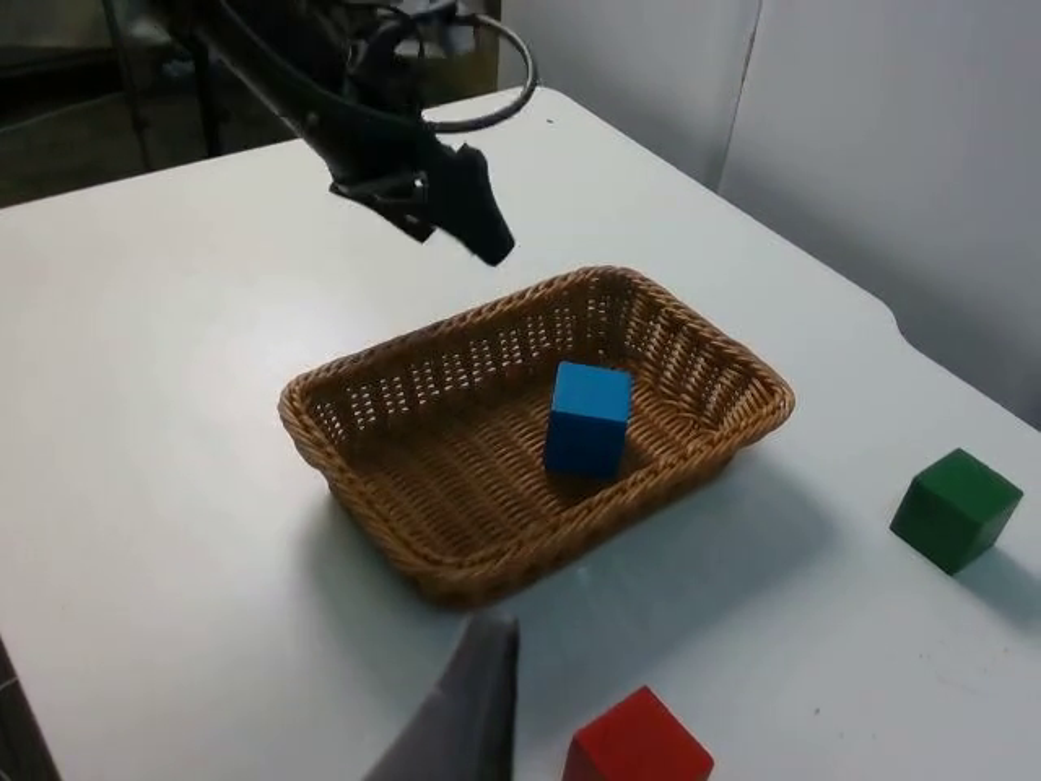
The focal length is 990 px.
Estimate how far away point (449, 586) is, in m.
0.515
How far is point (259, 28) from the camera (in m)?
0.503
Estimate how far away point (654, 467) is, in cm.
58.4
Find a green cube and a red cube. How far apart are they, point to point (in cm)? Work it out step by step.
Green cube: at (955, 510), depth ≈ 61.0 cm
Red cube: at (638, 741), depth ≈ 46.4 cm
Gap in the image plane ≈ 23.1 cm
Depth gap = 61.0 - 46.4 = 14.6 cm
Straight-line distance = √(gap in the image plane² + depth gap²) = √(23.1² + 14.6²) = 27.3 cm
